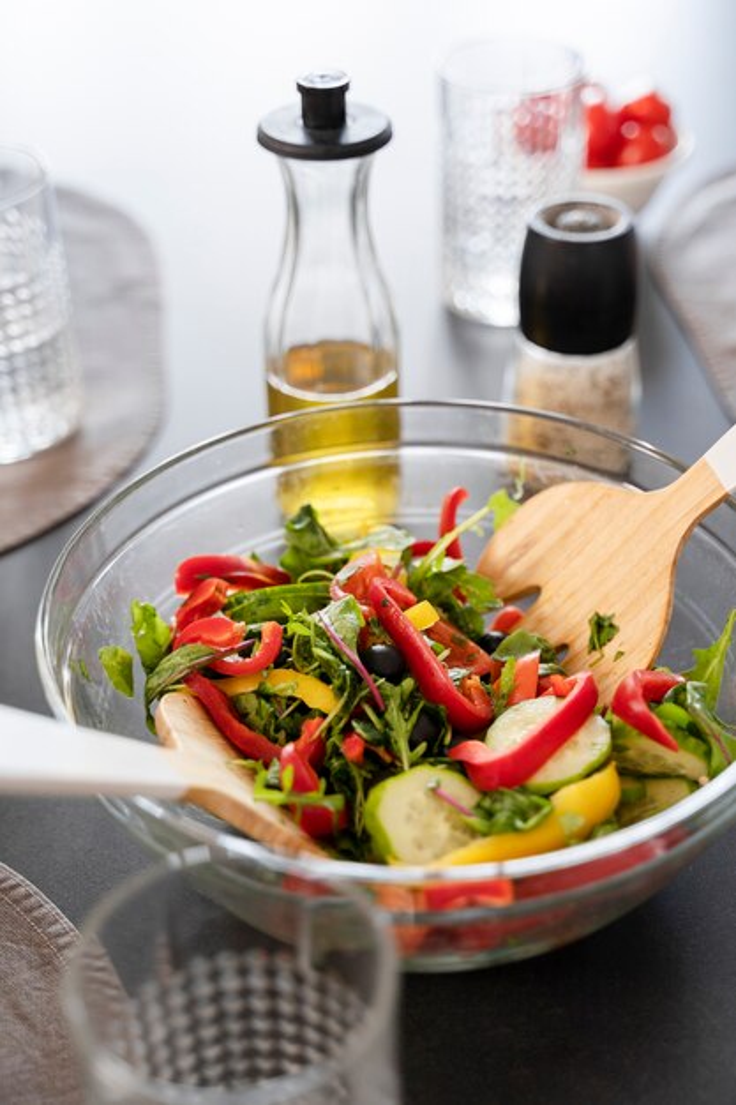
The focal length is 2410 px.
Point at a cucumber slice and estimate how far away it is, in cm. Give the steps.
Location: (562, 759)
Endpoints: (495, 722), (604, 761)
Size in the image = √((604 − 495)² + (761 − 722)²) = 116 px
True size ≈ 3.7 cm
Depth = focal length × true size / size in the image = 2410 × 3.7 / 116 = 76.9 cm
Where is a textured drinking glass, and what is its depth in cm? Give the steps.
Location: (233, 991)
Endpoints: (67, 977), (392, 1001)
Size in the image = √((392 − 67)² + (1001 − 977)²) = 326 px
True size ≈ 9.0 cm
Depth = focal length × true size / size in the image = 2410 × 9.0 / 326 = 66.5 cm
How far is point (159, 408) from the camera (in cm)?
108.6
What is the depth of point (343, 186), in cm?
95.9
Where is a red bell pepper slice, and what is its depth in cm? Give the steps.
Location: (429, 666)
Endpoints: (369, 588), (479, 728)
Size in the image = √((479 − 369)² + (728 − 588)²) = 178 px
True size ≈ 6.0 cm
Depth = focal length × true size / size in the image = 2410 × 6.0 / 178 = 81.2 cm
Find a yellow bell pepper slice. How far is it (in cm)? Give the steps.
Location: (553, 828)
Endpoints: (433, 865), (620, 788)
Size in the image = √((620 − 433)² + (865 − 788)²) = 202 px
True size ≈ 6.3 cm
Depth = focal length × true size / size in the image = 2410 × 6.3 / 202 = 75.2 cm
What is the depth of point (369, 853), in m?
0.771
